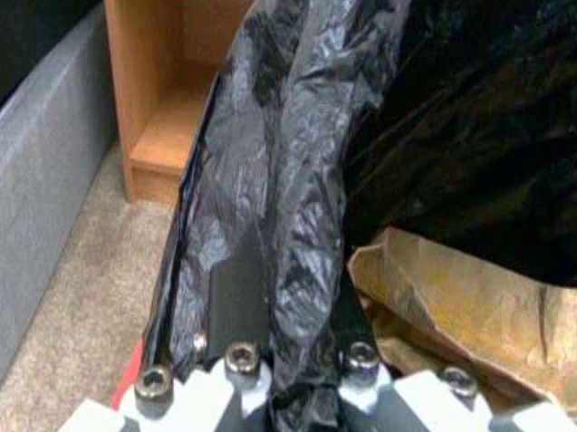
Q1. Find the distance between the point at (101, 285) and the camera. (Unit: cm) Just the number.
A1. 59.4

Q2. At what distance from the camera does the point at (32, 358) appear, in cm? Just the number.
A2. 50.5

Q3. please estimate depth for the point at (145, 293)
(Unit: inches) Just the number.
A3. 23.5

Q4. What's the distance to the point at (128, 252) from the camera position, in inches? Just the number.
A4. 25.2

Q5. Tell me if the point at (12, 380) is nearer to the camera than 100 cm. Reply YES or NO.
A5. YES

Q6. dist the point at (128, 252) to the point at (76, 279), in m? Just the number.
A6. 0.081

